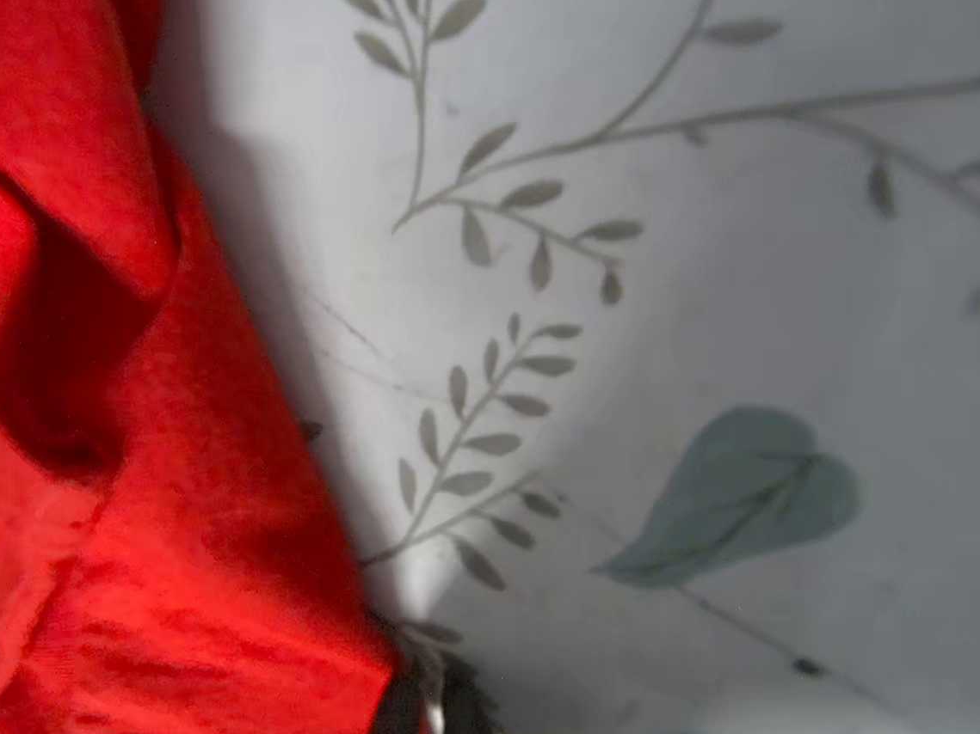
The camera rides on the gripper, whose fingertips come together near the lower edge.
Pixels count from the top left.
Is the closest approach of the TCP's axis to the cloth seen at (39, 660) within 3 centimetres? (Y/N)
N
From the camera, how far is the cloth?
about 10.8 centimetres
